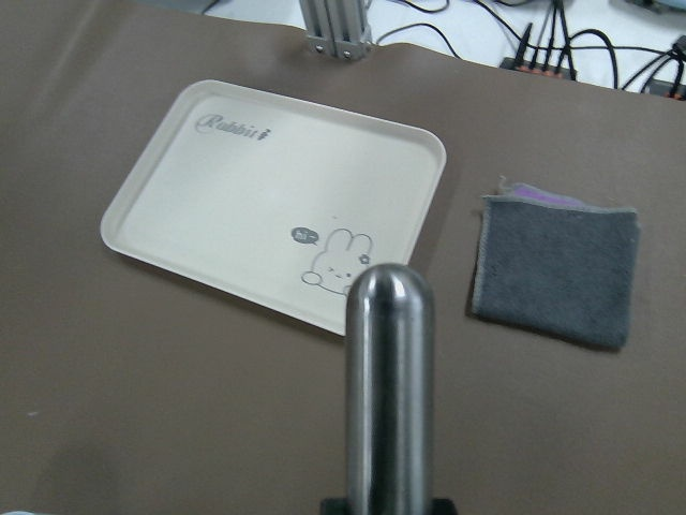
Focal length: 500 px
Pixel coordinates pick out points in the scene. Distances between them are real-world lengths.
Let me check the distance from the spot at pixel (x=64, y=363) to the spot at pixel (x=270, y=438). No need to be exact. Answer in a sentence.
The distance is about 21 cm.
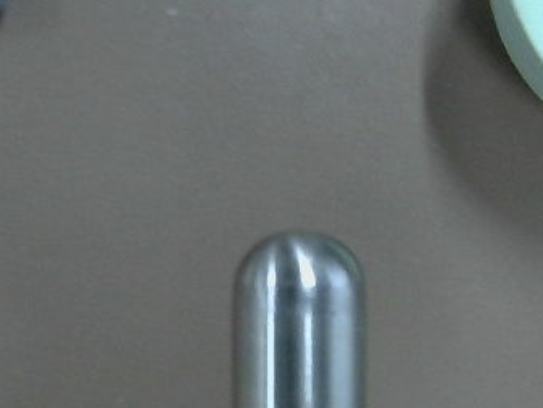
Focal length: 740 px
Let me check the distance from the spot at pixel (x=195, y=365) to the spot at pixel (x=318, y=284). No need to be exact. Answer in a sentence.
The distance is about 14 cm.
